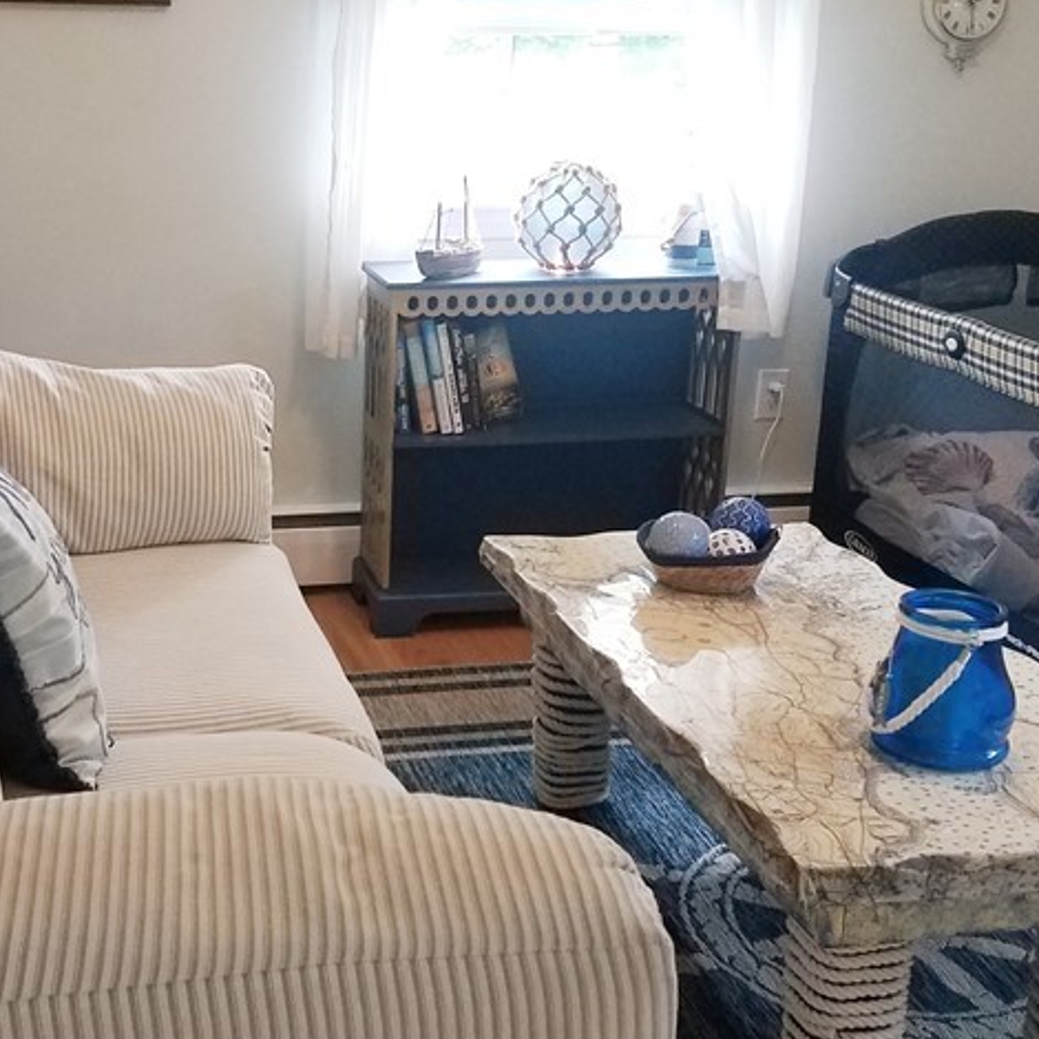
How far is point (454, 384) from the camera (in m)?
3.493
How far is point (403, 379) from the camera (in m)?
3.504
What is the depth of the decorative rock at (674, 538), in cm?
256.5
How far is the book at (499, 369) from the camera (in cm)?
347.8
